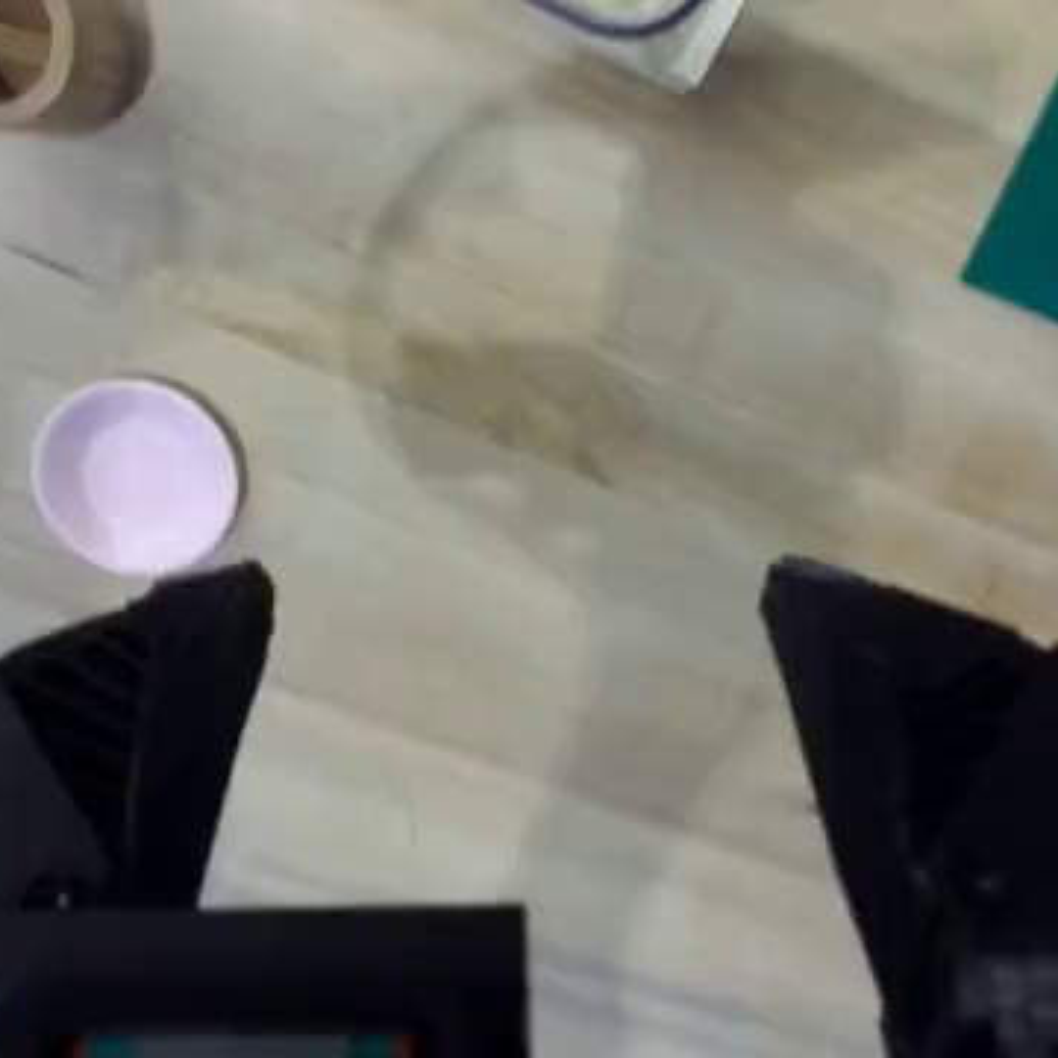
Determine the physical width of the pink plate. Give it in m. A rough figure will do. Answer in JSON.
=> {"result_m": 0.08}
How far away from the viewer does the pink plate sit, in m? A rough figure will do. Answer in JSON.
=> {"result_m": 0.42}
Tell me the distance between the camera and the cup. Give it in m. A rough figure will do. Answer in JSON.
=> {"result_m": 0.36}
